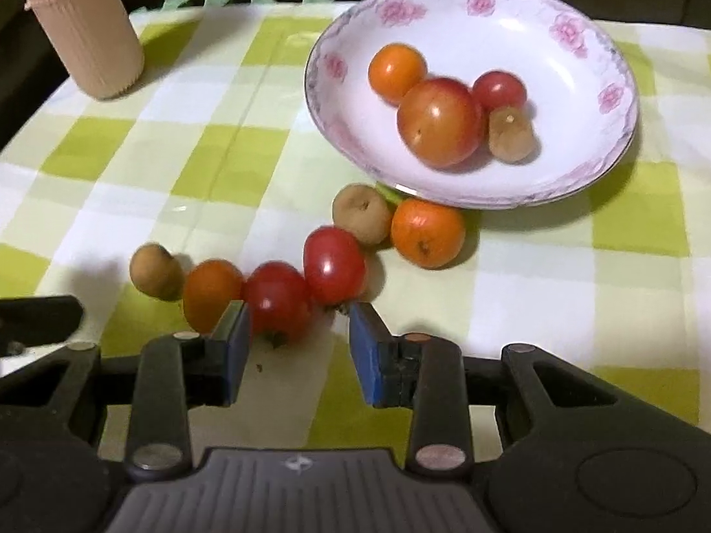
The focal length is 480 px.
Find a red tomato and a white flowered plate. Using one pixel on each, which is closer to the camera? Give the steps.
Red tomato: at (334, 265), depth ≈ 20.0 cm
White flowered plate: at (471, 28), depth ≈ 29.1 cm
Depths: 20.0 < 29.1
Closer: red tomato
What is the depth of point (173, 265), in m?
0.225
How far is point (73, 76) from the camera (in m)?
0.321
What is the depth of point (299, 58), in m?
0.323
